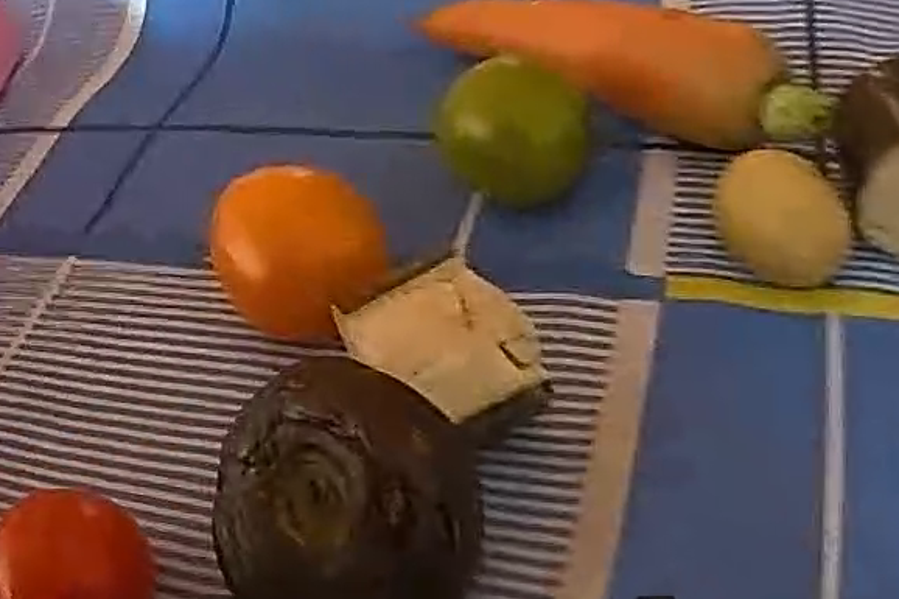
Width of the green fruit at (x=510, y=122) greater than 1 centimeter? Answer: yep
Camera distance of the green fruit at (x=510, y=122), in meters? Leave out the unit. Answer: 0.20
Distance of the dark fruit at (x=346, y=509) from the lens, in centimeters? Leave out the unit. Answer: 13
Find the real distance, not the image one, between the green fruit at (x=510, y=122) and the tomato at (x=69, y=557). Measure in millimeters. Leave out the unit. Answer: 122
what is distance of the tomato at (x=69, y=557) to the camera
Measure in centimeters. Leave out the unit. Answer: 14
